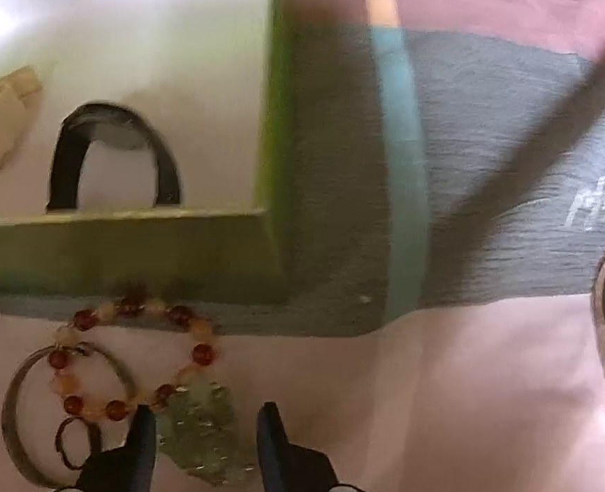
1. Say the depth of the spot at pixel x=18, y=248.
~10.2 cm
2. In terms of depth, which comes first from the camera: the spot at pixel x=275, y=333 or the spot at pixel x=304, y=11?
the spot at pixel x=275, y=333
3. Using depth, how far is the spot at pixel x=393, y=453 from the spot at pixel x=482, y=89?
~16.1 cm
4. What's the spatial distance between the spot at pixel x=304, y=11 and the spot at pixel x=275, y=333?
~16.8 cm
5. Would you say the spot at pixel x=482, y=89 lies more than 40 cm from where the camera is? Reply YES or NO.
NO
6. is the spot at pixel x=393, y=453 further away than 20 cm from cam
Reply YES or NO.
NO
7. At what distance from the camera does the spot at pixel x=406, y=396 appear?
~13.6 cm
